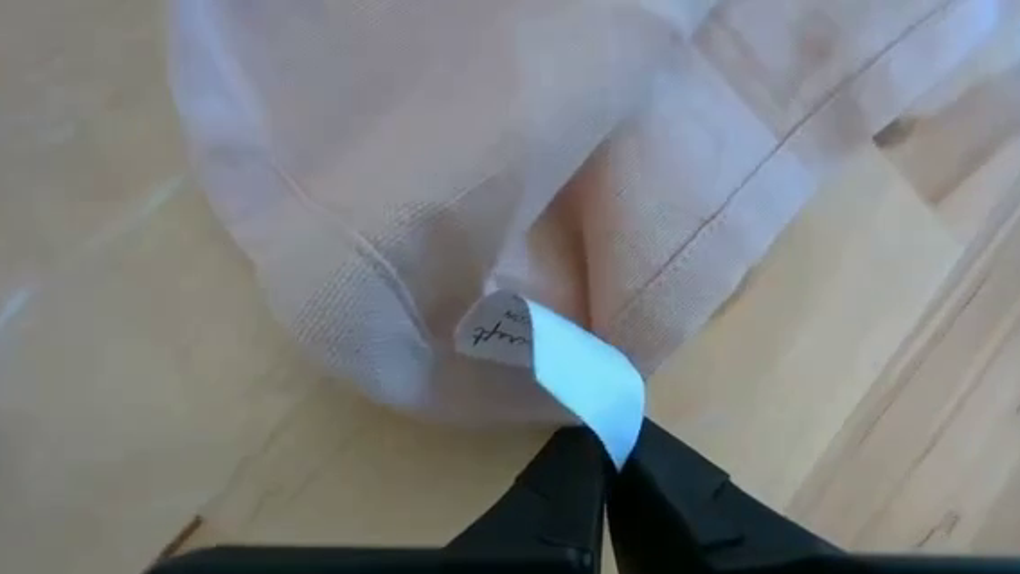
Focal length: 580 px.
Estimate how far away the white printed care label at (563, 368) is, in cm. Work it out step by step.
Real size: about 3.5 cm
Edge pixels: (474, 304), (640, 425)
Size in the image = sqrt((640 - 474)^2 + (425 - 304)^2) = 205 px
Distance = focal length * real size / size in the image = 580 * 3.5 / 205 = 9.9 cm
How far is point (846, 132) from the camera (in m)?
0.131
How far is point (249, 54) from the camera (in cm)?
9.9
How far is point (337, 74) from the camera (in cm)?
10.2
